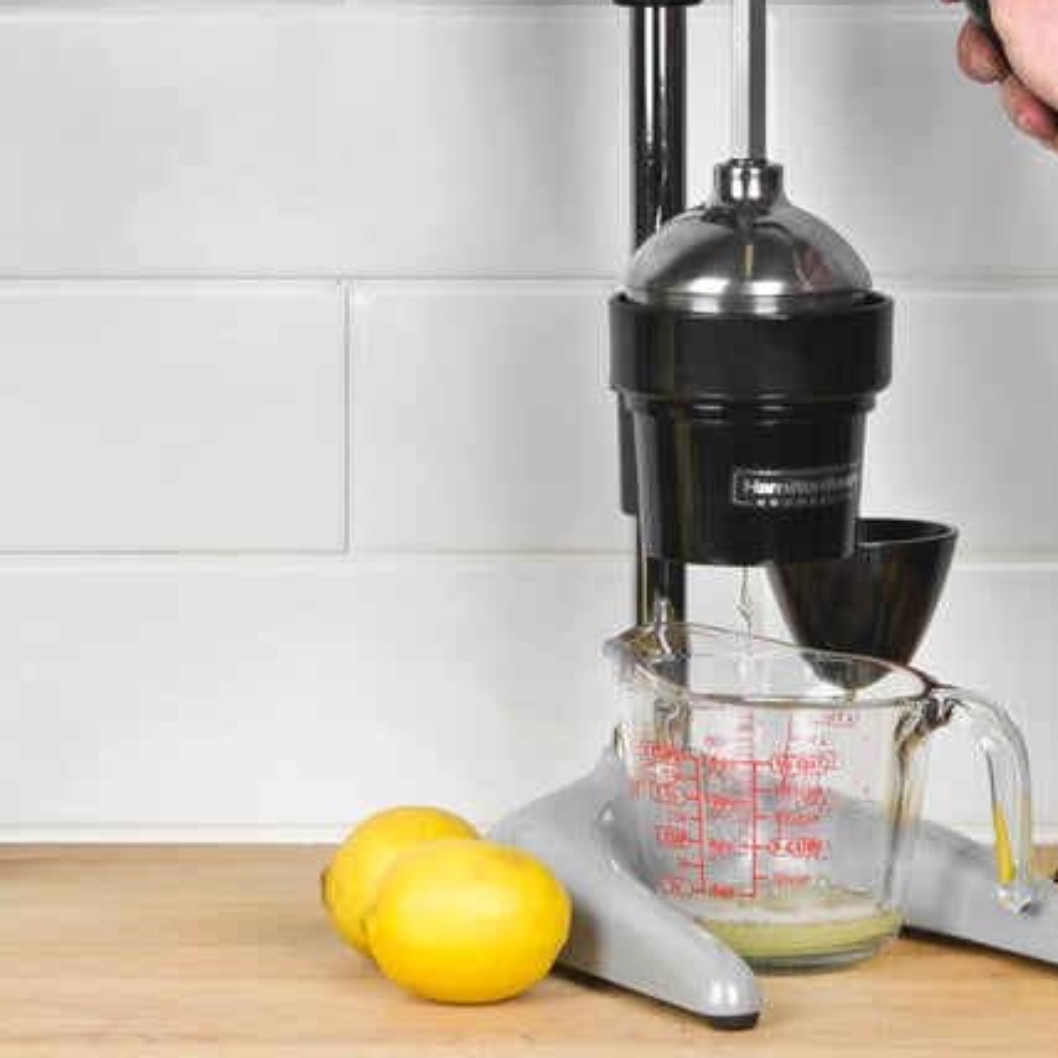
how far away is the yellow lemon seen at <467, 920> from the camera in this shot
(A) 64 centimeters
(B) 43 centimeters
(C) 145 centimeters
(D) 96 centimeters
(C)
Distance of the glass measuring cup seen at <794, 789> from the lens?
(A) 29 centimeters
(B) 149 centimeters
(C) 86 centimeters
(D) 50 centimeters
(B)
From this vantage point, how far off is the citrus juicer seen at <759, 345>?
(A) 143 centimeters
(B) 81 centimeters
(A)
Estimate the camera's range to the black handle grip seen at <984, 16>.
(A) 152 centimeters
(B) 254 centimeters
(A)
